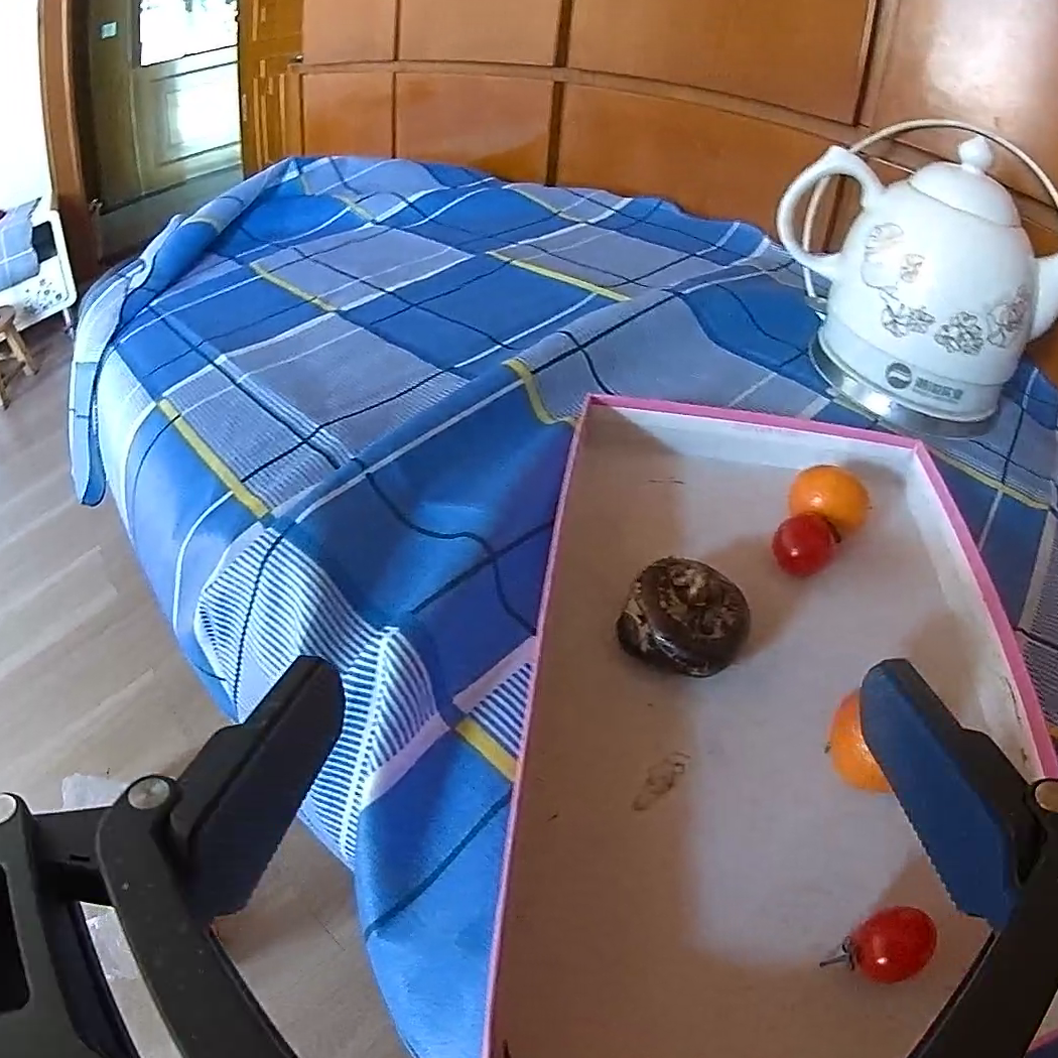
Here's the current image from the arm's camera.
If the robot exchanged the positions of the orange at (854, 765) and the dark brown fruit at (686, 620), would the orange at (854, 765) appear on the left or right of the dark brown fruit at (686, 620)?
left
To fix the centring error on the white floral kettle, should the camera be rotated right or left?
right
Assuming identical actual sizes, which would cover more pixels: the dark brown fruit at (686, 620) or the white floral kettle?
the dark brown fruit
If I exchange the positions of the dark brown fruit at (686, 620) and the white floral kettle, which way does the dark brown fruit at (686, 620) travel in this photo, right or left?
right
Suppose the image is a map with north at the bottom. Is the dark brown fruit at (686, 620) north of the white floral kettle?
yes
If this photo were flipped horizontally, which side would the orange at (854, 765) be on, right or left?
left
